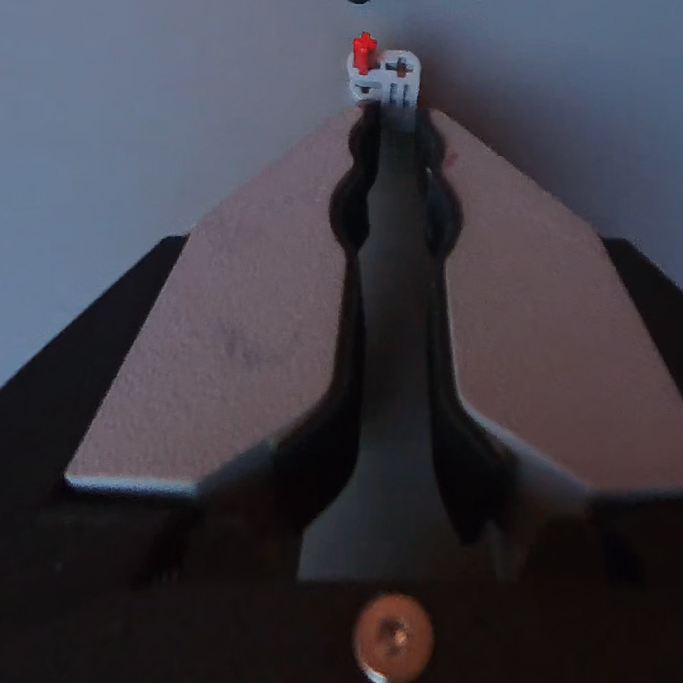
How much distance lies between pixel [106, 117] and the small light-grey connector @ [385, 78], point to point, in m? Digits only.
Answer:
0.060
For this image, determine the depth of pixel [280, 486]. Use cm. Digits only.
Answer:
7.5
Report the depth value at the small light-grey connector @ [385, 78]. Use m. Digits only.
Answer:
0.138
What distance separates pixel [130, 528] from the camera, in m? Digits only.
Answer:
0.069
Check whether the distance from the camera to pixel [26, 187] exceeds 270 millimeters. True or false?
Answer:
false
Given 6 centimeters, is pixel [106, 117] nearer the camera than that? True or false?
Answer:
false
